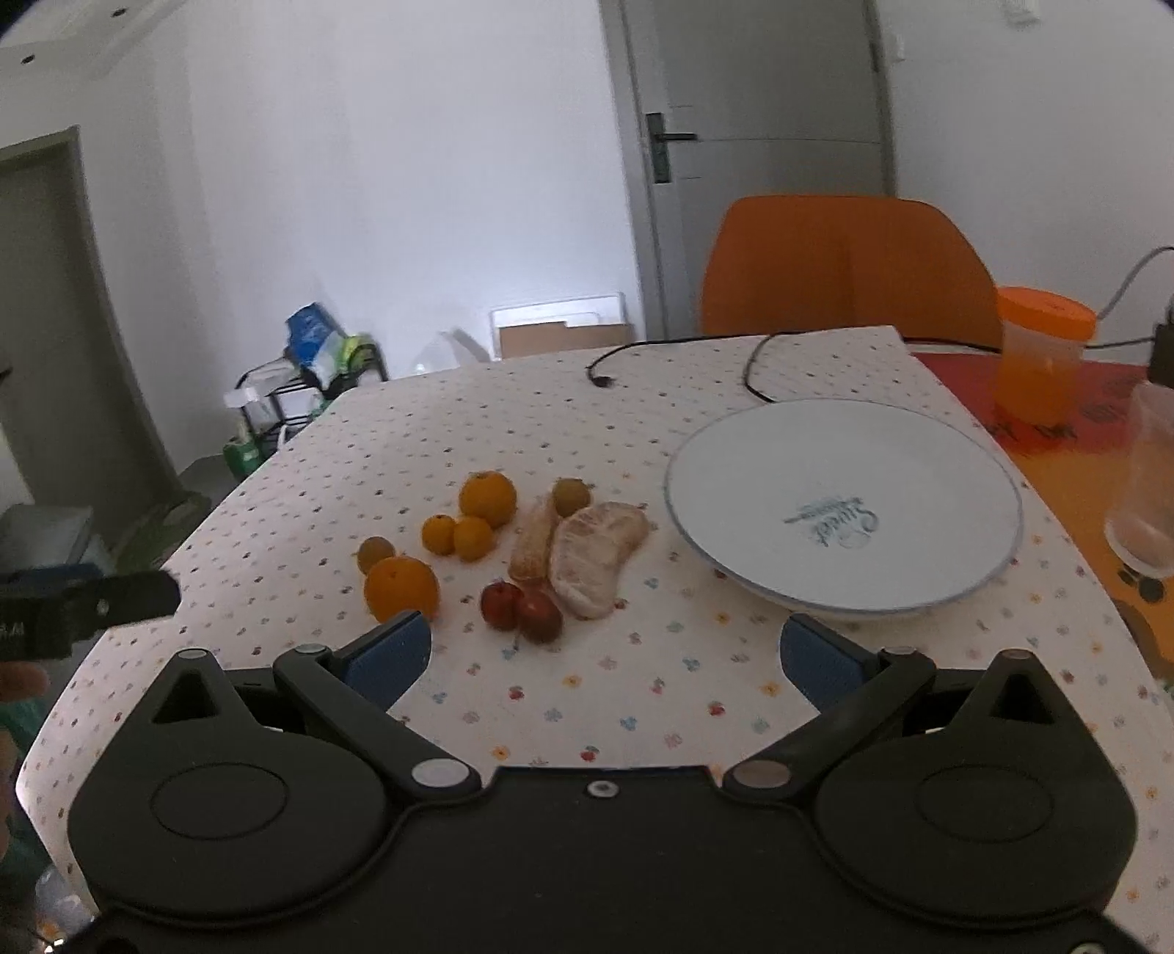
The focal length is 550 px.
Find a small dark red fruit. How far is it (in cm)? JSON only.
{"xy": [499, 597], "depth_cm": 27.6}
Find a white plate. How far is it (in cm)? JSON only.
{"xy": [841, 508], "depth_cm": 31.7}
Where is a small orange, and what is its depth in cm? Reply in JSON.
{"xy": [397, 584], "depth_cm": 27.3}
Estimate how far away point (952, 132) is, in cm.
97.9
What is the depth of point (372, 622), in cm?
29.6
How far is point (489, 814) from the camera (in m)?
0.050
